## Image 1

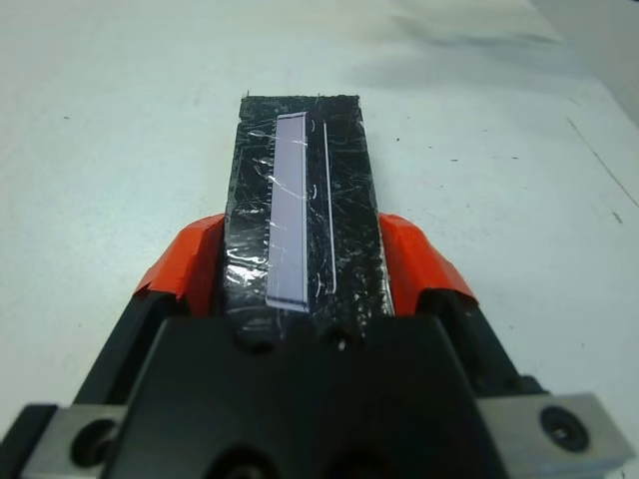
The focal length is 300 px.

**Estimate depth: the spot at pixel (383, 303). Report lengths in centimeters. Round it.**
About 10 cm

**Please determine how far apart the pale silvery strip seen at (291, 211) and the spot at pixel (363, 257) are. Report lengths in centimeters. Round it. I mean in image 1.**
About 3 cm

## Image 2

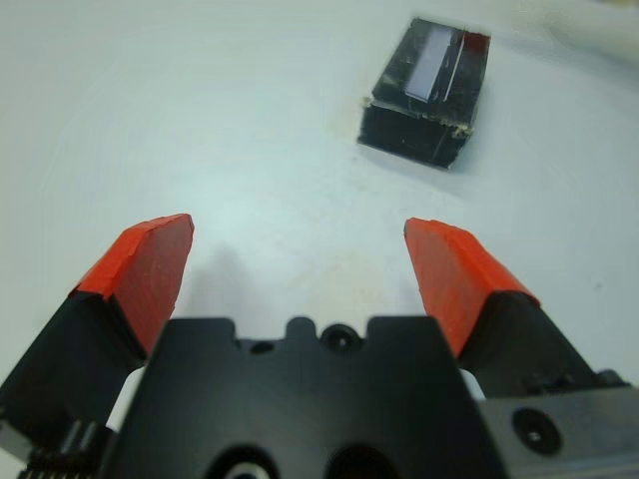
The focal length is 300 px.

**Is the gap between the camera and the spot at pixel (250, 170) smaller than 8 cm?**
No

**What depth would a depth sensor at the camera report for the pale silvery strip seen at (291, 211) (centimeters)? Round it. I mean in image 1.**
About 12 cm

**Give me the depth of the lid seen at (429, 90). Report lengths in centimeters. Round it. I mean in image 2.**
About 16 cm

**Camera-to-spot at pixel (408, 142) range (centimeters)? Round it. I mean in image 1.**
About 17 cm

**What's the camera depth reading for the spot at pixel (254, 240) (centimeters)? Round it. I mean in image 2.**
About 13 cm

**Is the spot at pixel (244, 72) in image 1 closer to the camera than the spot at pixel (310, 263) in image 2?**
No

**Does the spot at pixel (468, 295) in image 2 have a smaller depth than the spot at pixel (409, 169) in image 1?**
Yes

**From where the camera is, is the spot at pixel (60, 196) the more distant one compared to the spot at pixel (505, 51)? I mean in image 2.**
No

